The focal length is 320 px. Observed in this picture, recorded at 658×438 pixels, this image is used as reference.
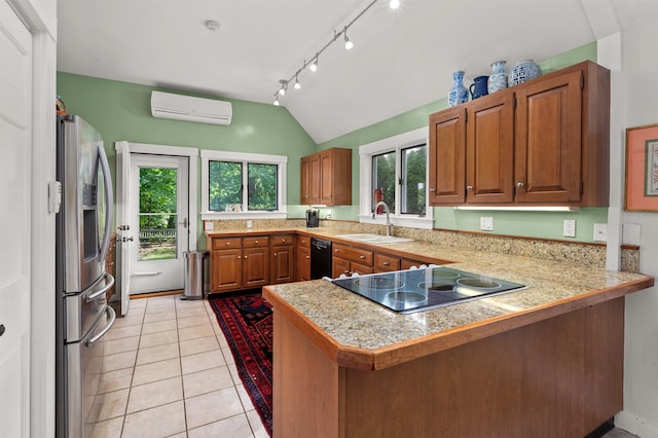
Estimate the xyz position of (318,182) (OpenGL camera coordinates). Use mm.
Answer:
(-171, 579, -5098)

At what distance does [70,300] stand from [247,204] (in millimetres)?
3752

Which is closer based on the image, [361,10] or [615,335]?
[615,335]

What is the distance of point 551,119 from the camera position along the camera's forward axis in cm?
193

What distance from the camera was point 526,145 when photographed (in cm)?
206

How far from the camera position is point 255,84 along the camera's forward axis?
14.9 ft

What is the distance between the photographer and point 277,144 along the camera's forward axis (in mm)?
5473

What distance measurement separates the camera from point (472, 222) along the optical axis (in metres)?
2.91

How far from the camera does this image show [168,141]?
4.70 meters

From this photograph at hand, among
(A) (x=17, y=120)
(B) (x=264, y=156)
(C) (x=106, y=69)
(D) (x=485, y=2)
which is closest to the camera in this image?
(A) (x=17, y=120)

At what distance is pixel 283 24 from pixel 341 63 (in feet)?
2.87

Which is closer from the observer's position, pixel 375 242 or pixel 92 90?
pixel 375 242

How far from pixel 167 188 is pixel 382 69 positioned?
3502mm

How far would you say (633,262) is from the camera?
1857 millimetres

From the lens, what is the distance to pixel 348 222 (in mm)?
4895

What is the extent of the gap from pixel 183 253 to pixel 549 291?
4520 millimetres

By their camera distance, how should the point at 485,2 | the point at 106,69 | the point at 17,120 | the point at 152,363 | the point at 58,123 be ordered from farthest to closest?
the point at 106,69, the point at 152,363, the point at 485,2, the point at 58,123, the point at 17,120

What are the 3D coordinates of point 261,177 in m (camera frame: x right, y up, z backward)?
(-1.15, 0.71, -5.48)

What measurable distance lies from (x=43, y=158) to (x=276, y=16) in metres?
2.33

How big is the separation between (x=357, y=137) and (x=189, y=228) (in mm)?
2845

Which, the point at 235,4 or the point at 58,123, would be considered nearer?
the point at 58,123

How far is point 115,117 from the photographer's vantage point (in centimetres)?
438

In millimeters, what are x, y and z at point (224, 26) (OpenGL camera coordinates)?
(-1011, 1867, -3111)
